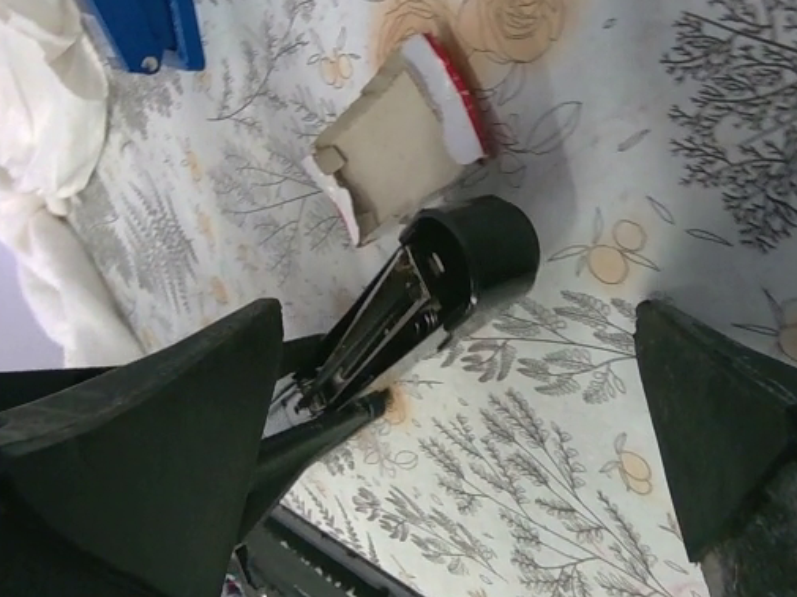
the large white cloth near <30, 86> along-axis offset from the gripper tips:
0.25 m
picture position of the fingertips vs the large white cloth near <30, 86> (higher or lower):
lower
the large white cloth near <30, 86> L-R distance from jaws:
0.29 m left
